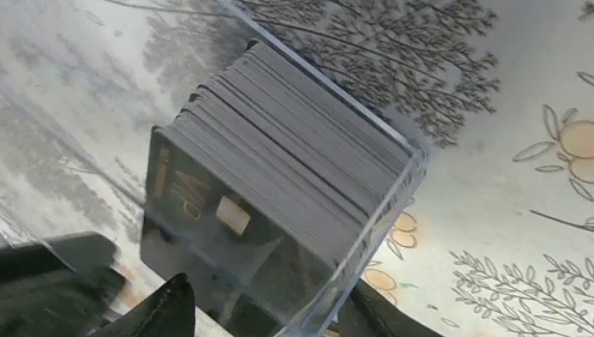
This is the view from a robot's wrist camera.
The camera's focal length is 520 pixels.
distance from camera to the surface at (416, 85)? around 128 mm
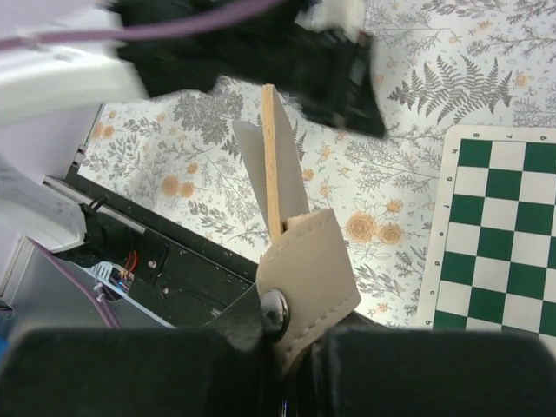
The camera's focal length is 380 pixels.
distance from camera to the surface at (364, 172)? around 532 mm
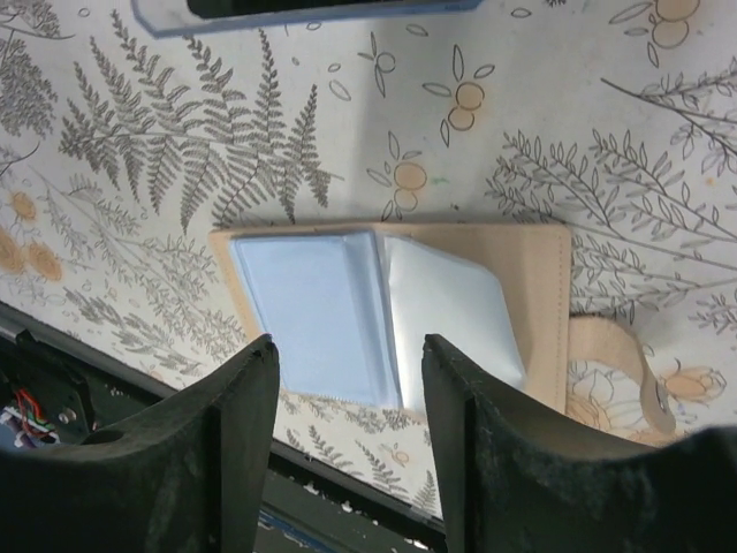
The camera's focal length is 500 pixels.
distance from camera to the surface at (267, 271)? around 229 mm
